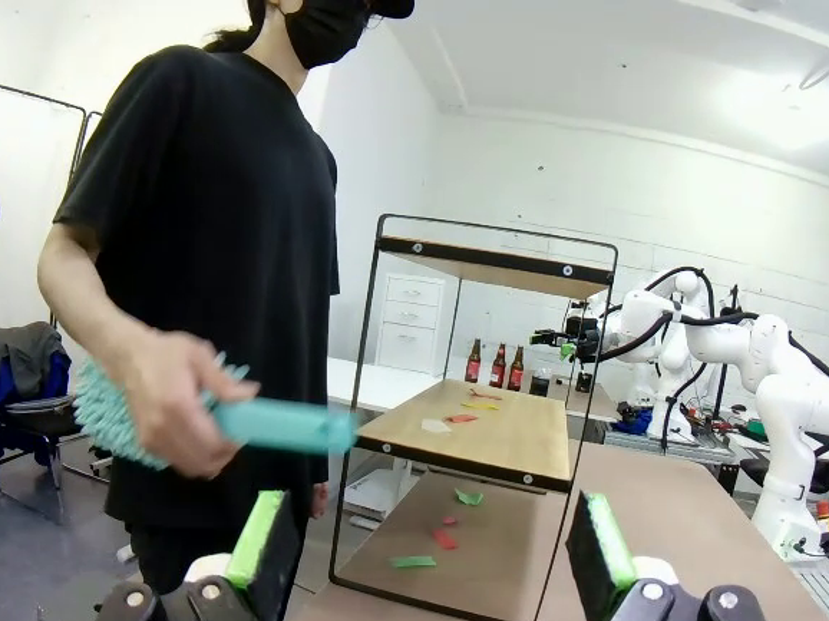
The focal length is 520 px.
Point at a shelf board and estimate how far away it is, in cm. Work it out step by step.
Position in the image: (571, 280)
Endpoints: (379, 247), (606, 286)
Span in pixels = sqrt((606 - 379)**2 + (286 - 247)**2) = 230 px
Physical span ~ 19.8 cm
Distance = focal length * physical span / span in pixels = 520 * 19.8 / 230 = 44.8 cm
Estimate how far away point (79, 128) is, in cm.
283.6
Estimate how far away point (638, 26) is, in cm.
253.7
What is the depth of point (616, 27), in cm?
261.6
